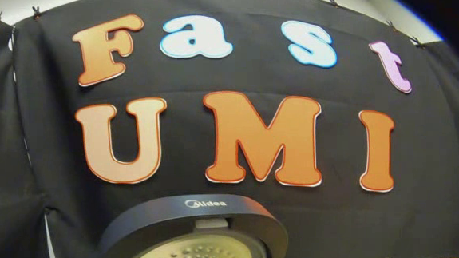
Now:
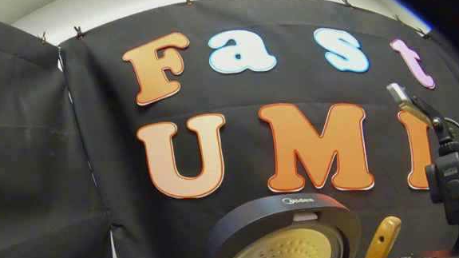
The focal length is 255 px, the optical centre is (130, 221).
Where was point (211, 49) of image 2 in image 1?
[164, 33]
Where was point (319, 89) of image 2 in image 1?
[274, 80]
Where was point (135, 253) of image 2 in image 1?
[70, 237]
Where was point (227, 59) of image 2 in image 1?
[180, 43]
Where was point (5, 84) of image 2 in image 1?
out of view
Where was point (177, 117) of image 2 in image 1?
[118, 100]
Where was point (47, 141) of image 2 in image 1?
out of view
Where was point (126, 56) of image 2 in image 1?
[76, 36]
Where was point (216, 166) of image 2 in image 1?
[153, 152]
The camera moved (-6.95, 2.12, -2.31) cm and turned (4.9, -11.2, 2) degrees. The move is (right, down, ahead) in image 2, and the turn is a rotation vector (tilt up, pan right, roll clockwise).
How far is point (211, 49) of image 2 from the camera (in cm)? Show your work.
Same point in image 1: (164, 33)
Lens distortion: too large to triangulate
Depth by eye ≈ 68.6 cm
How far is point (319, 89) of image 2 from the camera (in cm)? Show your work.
Same point in image 1: (274, 80)
Lens distortion: too large to triangulate
Depth by eye ≈ 52.9 cm
